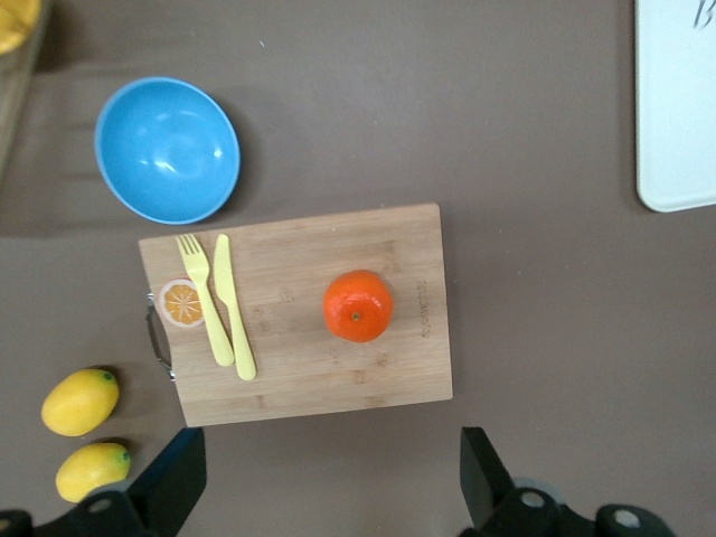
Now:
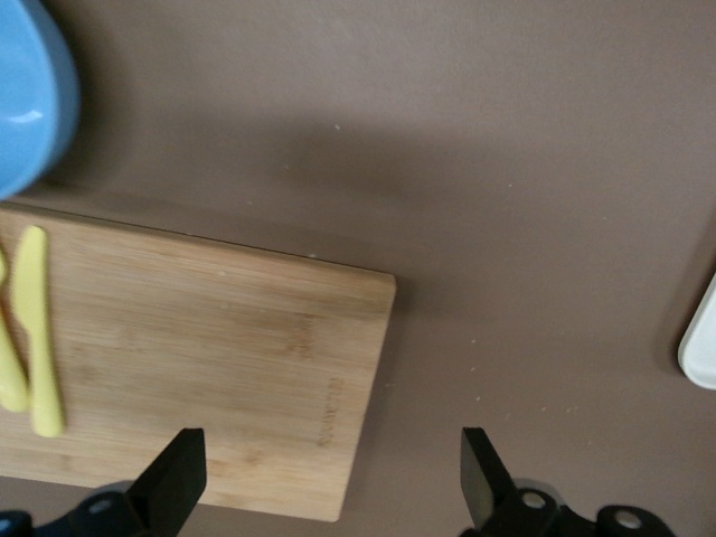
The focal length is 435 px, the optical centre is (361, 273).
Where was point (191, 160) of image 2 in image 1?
[299, 169]
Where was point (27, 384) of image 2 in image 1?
[231, 344]
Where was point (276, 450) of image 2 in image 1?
[396, 349]
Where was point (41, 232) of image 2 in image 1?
[225, 236]
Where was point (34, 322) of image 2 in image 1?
[229, 299]
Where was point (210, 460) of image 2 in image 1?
[354, 371]
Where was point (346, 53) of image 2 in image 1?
[369, 81]
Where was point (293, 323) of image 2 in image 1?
[383, 250]
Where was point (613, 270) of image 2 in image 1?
[571, 154]
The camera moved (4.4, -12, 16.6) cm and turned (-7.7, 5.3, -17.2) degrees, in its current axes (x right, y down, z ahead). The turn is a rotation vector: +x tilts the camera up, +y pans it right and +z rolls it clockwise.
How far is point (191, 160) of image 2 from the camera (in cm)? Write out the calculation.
Match in image 1: (299, 169)
Lens distortion: small
Without the rotation = (299, 169) rotated by (7.7, -5.3, 17.2) degrees = (299, 82)
Shift in x = 299 - 191 = 108 px
Pixels from centre = 299 - 361 = -62 px
Depth = (focal length · move right - pixels from centre · move ahead) / shift = (435 · 4.4 - (-62) · 16.6) / 108 = (1914 - (-1029.2)) / 108 = 2943.2 / 108 = 27.3 cm
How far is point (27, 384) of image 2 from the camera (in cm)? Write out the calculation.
Match in image 1: (231, 344)
Lens distortion: small
Without the rotation = (231, 344) rotated by (7.7, -5.3, 17.2) degrees = (180, 238)
Shift in x = 180 - 27 = 153 px
Pixels from centre = 180 - 361 = -181 px
Depth = (focal length · move right - pixels from centre · move ahead) / shift = (435 · 4.4 - (-181) · 16.6) / 153 = (1914 - (-3004.6)) / 153 = 4918.6 / 153 = 32.1 cm
